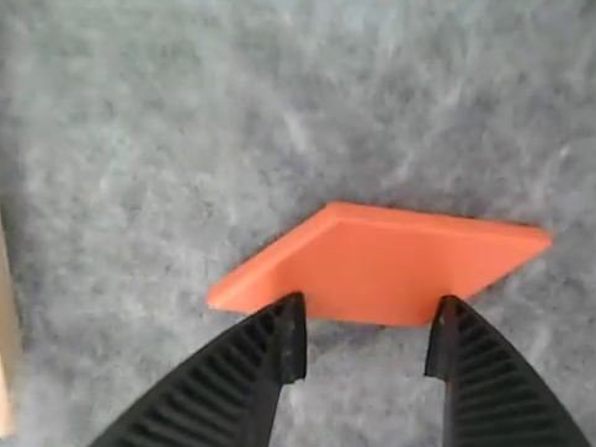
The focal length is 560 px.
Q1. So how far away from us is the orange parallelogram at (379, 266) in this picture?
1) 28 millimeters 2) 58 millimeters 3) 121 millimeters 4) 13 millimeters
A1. 3) 121 millimeters

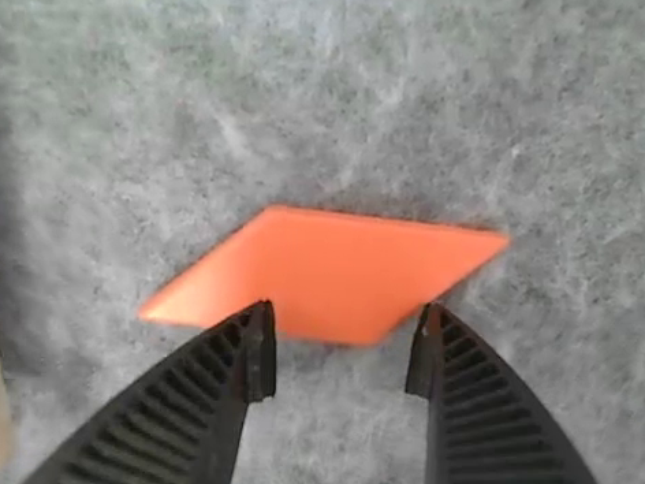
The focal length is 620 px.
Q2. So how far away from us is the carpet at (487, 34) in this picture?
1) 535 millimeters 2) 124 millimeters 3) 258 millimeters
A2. 2) 124 millimeters

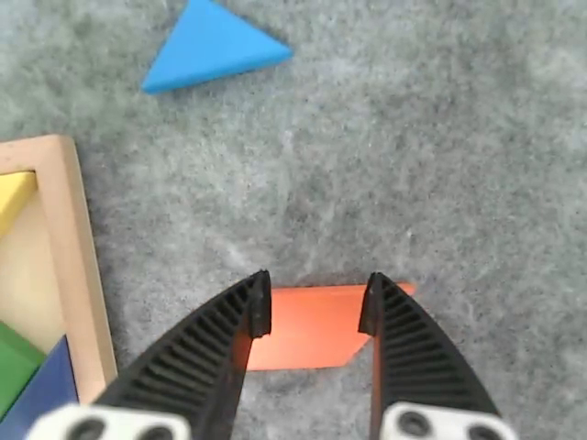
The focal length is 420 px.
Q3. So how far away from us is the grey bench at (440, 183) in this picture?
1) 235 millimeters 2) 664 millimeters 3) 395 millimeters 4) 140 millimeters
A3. 4) 140 millimeters

